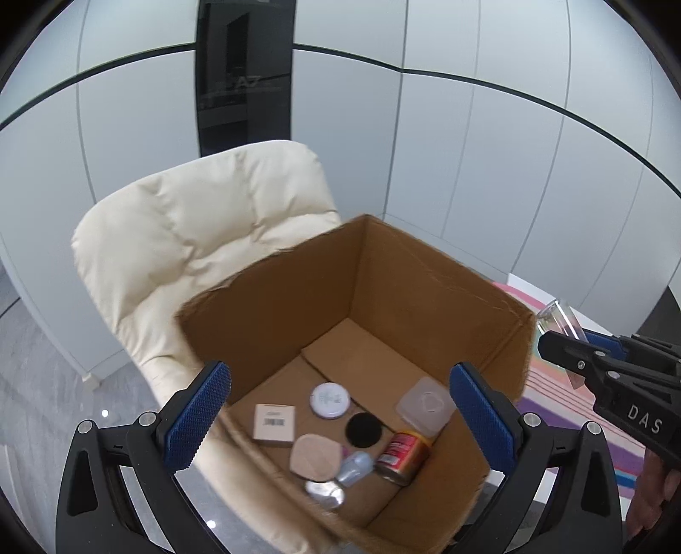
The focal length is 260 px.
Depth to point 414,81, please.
approx. 1.057 meters
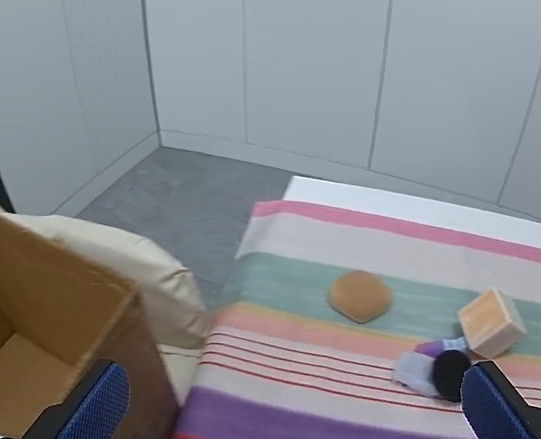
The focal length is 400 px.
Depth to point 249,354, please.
approx. 0.373 meters
